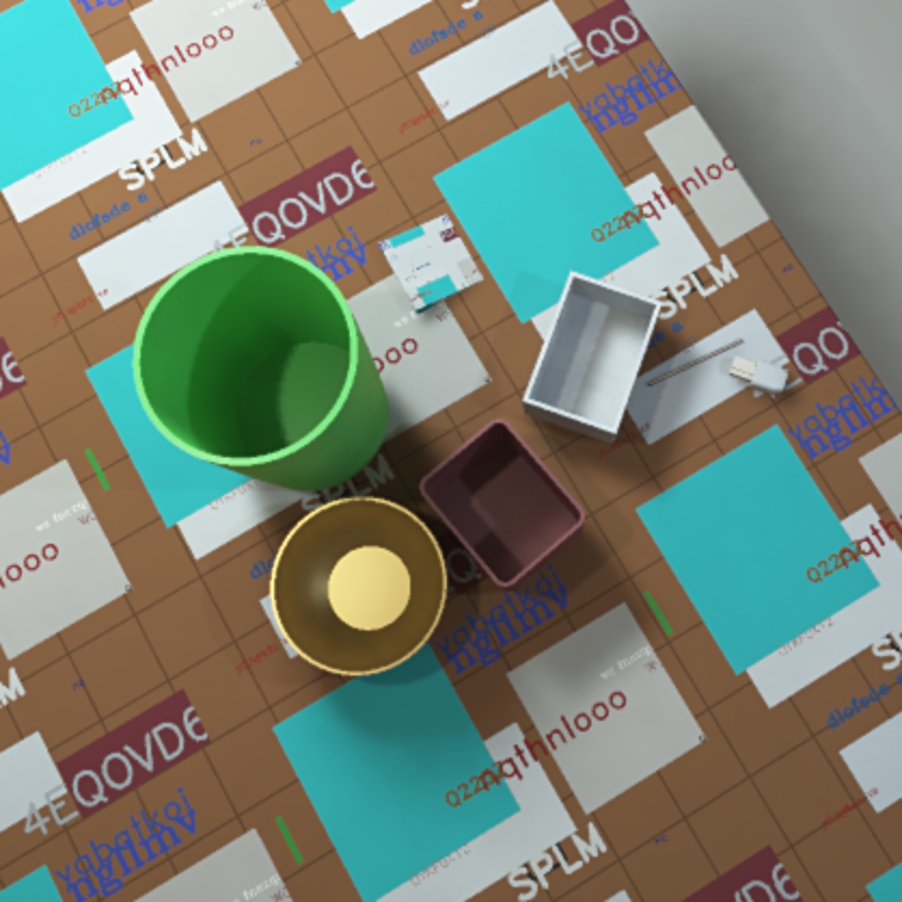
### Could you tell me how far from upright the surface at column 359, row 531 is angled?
about 47 degrees

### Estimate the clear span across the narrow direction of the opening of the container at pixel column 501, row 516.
about 6.1 cm

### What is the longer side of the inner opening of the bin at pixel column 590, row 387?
about 8.3 cm

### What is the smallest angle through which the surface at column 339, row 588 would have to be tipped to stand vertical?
about 88 degrees

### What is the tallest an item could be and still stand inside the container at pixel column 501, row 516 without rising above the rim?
about 6.5 cm

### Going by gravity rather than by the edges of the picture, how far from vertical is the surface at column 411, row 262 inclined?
about 77 degrees

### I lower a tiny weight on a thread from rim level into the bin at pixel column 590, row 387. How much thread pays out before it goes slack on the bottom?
about 4.0 cm

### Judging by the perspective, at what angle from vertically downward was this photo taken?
about 10 degrees

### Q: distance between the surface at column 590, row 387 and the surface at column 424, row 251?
about 14.3 cm

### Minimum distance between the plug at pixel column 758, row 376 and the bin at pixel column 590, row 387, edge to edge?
about 5.6 cm

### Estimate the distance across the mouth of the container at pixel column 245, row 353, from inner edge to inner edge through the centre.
about 10.9 cm

